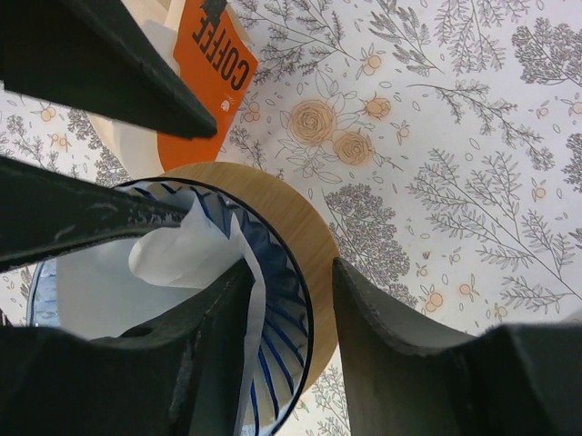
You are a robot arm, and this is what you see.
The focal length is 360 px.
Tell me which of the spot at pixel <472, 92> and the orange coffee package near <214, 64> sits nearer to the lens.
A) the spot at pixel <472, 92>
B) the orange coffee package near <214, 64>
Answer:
B
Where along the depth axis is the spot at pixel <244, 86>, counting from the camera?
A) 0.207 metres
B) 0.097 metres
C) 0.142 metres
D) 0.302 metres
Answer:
D
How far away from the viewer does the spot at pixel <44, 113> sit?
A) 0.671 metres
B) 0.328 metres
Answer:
B
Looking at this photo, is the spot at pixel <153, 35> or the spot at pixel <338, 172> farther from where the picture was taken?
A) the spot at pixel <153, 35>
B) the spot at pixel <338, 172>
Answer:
B
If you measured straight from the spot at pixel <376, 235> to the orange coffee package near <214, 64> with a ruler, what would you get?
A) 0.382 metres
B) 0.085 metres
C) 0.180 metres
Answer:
C
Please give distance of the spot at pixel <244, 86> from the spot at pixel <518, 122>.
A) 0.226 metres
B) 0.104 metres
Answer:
A
